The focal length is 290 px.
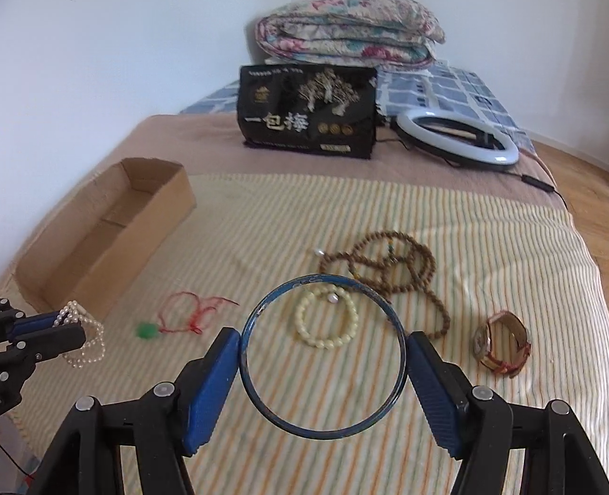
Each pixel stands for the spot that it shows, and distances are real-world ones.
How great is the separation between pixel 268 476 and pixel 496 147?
60.4 cm

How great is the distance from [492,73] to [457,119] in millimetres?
1094

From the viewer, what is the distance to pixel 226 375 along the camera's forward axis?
9.6cm

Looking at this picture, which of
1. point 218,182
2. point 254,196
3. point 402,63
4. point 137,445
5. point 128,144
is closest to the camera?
point 137,445

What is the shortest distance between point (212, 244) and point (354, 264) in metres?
0.164

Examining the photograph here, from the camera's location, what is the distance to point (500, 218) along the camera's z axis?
32.6cm

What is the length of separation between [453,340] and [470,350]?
2.0 cm

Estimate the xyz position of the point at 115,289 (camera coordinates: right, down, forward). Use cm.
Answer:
(-21.2, 4.5, 27.5)

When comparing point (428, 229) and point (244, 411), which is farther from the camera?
point (428, 229)

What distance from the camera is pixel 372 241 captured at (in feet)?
1.034

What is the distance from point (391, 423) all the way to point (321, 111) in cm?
42.5

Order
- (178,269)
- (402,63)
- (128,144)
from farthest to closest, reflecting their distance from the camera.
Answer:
(402,63) > (128,144) > (178,269)

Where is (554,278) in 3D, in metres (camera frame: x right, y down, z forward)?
(0.294, 0.035, 0.250)

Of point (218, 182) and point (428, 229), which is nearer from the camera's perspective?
point (428, 229)

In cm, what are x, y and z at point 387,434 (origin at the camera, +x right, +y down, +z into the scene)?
(6.1, 14.1, 18.1)

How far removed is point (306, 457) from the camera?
6.87 inches

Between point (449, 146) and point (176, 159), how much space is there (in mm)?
485

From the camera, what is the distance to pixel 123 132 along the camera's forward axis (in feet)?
2.025

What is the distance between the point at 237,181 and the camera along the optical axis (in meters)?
0.422

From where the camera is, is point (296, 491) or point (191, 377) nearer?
point (191, 377)

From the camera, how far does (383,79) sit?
2.870ft

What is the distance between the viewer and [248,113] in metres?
0.460

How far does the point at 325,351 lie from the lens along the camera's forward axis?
0.236 metres
